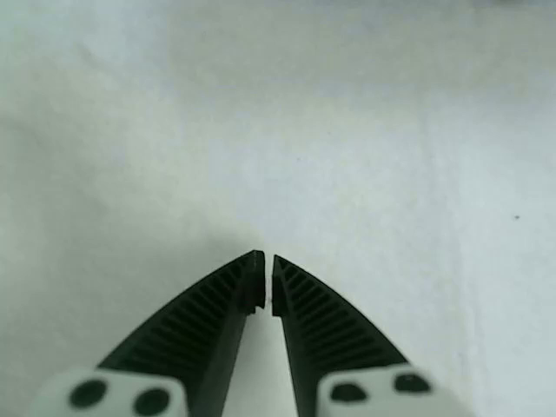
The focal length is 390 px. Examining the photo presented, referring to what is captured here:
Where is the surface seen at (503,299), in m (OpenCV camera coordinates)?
(0.073, 0.031, 0.133)

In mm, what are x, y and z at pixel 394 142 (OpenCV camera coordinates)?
(38, -23, 139)

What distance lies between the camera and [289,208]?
13.8 cm

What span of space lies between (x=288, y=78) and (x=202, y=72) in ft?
0.103

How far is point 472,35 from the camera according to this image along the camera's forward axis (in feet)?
0.465

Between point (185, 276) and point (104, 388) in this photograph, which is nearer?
point (104, 388)

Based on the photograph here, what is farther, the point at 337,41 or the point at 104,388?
the point at 337,41

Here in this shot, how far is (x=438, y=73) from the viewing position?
0.141 meters

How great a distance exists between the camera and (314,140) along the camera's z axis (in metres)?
0.140

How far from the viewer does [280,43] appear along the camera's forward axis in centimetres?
14.3

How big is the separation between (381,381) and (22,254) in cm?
12.9

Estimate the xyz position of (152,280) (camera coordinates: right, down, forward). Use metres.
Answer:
(-0.047, 0.025, 0.136)

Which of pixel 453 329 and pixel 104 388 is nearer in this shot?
pixel 104 388

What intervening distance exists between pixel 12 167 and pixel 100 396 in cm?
10.8

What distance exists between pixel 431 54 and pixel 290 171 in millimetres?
66

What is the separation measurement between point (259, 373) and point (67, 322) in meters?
0.068

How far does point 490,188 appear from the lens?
5.37 inches

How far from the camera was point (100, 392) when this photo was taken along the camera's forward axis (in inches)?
2.83

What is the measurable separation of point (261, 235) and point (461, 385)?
0.274 feet

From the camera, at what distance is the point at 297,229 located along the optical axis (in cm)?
13.7

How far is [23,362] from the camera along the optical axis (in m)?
0.135
